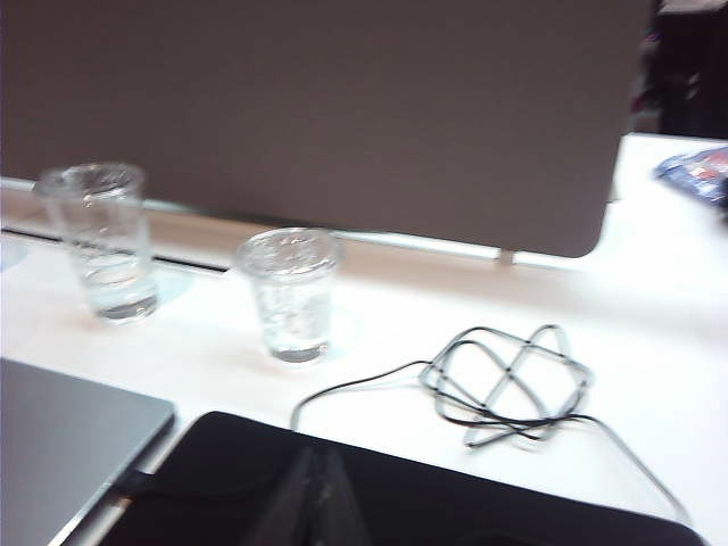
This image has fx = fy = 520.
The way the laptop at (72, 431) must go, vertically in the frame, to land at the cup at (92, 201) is up.
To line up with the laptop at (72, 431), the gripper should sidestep left.
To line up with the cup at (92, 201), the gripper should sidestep left.
